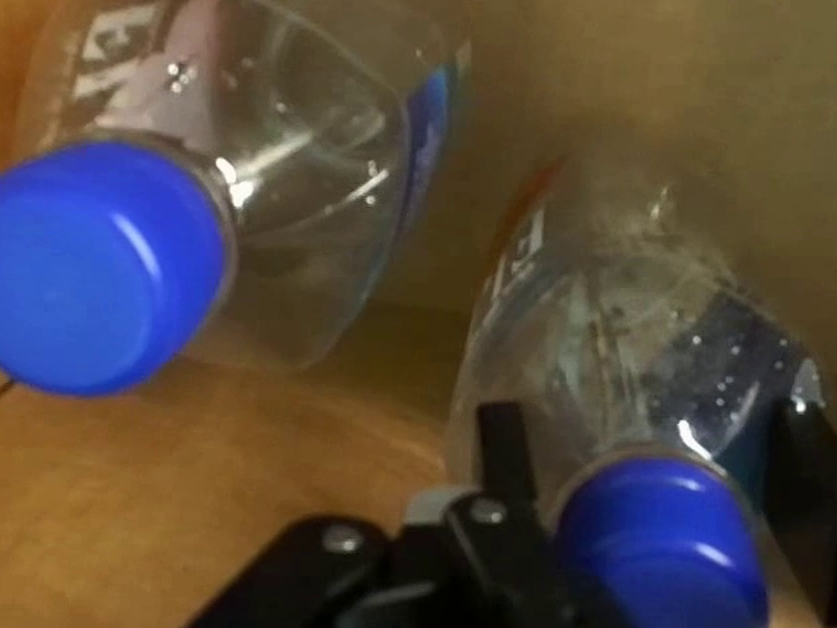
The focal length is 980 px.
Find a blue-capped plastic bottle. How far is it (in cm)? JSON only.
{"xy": [188, 224], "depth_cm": 12.4}
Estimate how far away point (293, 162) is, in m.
0.15
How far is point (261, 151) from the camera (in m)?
0.14
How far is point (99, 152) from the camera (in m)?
0.12
